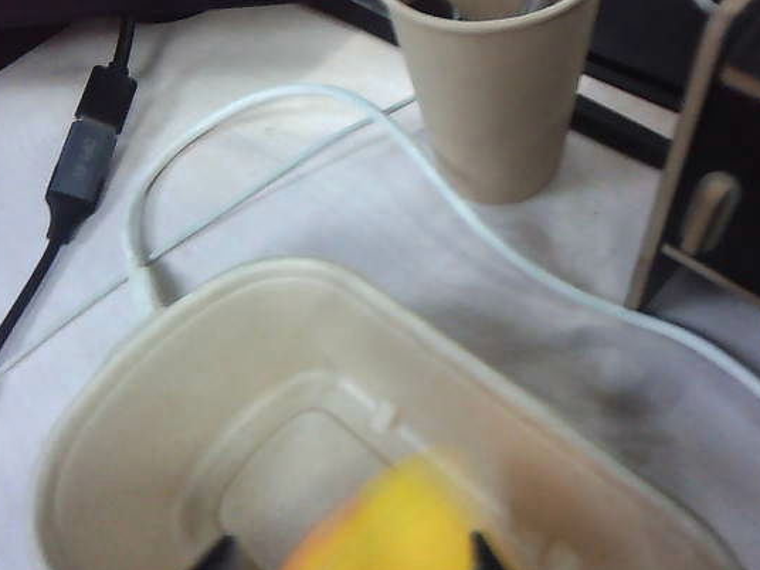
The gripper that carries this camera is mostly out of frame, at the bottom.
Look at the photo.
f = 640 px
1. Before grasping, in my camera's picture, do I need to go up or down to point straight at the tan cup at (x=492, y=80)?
Nudge it up.
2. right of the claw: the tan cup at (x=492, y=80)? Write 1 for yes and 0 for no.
1
